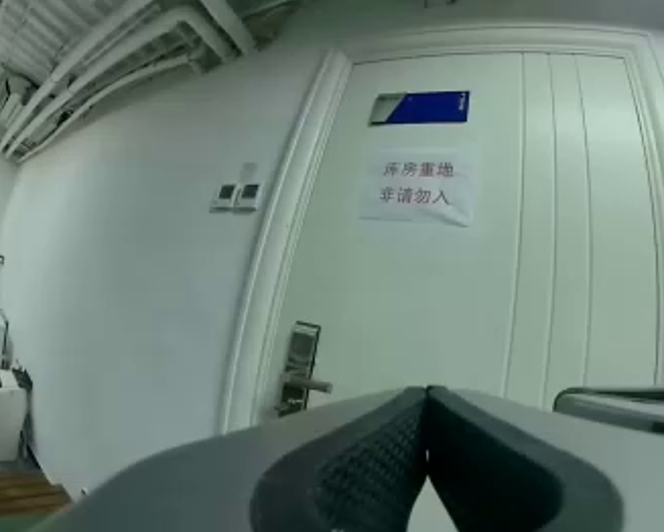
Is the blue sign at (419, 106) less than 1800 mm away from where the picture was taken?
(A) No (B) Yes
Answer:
(B)
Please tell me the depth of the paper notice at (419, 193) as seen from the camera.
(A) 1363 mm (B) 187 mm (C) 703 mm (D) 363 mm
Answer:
(C)
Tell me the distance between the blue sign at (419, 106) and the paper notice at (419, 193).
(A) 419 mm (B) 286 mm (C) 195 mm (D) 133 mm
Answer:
(B)
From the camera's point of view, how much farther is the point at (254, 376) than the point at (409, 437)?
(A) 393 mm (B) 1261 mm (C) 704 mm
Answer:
(C)
